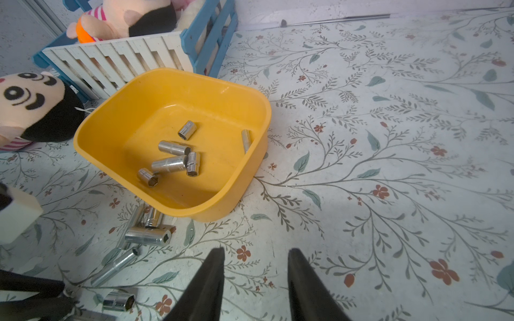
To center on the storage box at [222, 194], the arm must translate left.
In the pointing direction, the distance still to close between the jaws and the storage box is 6.4 cm.
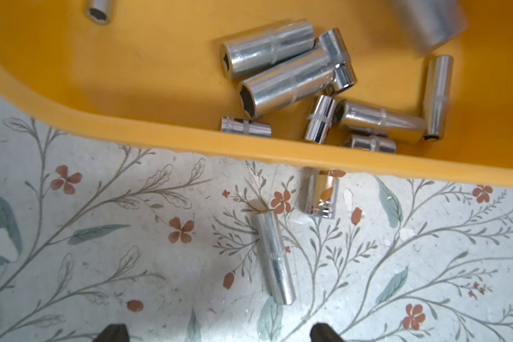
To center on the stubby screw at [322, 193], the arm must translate right.
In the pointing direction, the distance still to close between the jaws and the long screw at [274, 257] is 4.4 cm.
